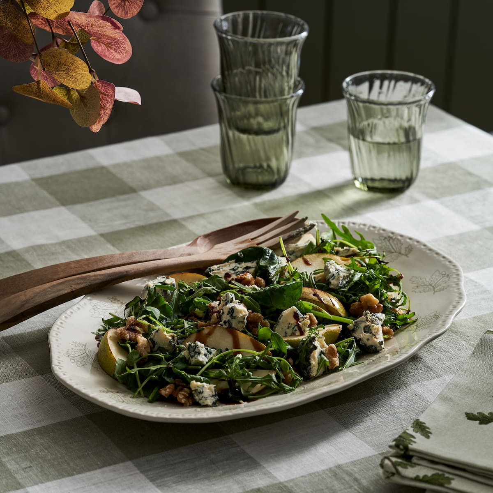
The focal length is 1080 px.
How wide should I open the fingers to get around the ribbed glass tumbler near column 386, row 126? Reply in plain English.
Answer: Somewhere near 0.077 m.
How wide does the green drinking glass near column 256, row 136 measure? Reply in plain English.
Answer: Something like 0.092 m.
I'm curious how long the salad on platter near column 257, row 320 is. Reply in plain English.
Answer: 0.227 m, roughly.
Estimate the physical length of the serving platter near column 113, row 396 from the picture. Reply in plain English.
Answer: 0.307 m.
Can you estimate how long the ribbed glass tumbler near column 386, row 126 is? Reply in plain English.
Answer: It measures roughly 0.122 m.
